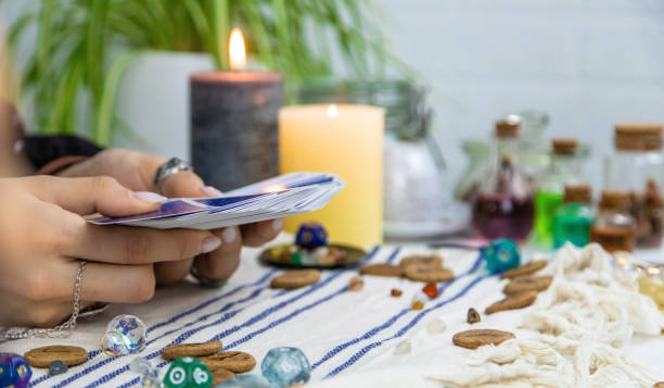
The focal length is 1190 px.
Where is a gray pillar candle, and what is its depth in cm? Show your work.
Location: (234, 126)
Edge pixels: (231, 188), (238, 72)
Apparent size = sqrt((238 - 231)^2 + (188 - 72)^2) = 116 px
Actual size: about 8.5 cm
Distance = focal length * actual size / apparent size = 1190 * 8.5 / 116 = 87.2 cm
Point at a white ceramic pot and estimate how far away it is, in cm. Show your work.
Location: (158, 102)
Edge pixels: (144, 151), (173, 51)
Apparent size = sqrt((173 - 144)^2 + (151 - 51)^2) = 104 px
Actual size: about 8.7 cm
Distance = focal length * actual size / apparent size = 1190 * 8.7 / 104 = 99.5 cm
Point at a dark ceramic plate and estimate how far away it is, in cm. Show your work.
Location: (286, 262)
Edge pixels: (259, 258), (366, 255)
Apparent size = sqrt((366 - 259)^2 + (258 - 255)^2) = 107 px
Actual size: about 7.2 cm
Distance = focal length * actual size / apparent size = 1190 * 7.2 / 107 = 80.1 cm
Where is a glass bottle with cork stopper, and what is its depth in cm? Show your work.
Location: (505, 189)
Edge pixels: (502, 236), (508, 115)
Apparent size = sqrt((508 - 502)^2 + (236 - 115)^2) = 121 px
Actual size: about 9.0 cm
Distance = focal length * actual size / apparent size = 1190 * 9.0 / 121 = 88.5 cm
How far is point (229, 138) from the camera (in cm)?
87.1
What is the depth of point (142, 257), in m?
0.658
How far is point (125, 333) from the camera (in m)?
0.626
